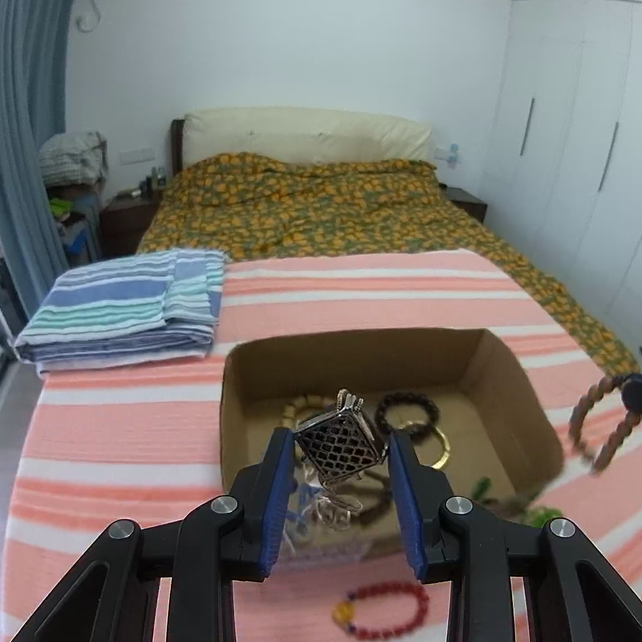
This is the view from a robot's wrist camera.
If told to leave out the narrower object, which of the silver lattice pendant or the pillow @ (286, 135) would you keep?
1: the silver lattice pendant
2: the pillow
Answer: 2: the pillow
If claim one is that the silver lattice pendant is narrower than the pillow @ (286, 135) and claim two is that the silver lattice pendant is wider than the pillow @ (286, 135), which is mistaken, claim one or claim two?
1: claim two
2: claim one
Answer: 1: claim two
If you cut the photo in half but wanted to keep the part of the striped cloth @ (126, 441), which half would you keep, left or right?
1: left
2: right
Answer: 1: left
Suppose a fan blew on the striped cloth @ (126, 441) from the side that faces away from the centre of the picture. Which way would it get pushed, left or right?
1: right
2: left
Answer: 1: right
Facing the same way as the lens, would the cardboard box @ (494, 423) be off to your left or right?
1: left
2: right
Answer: 2: right
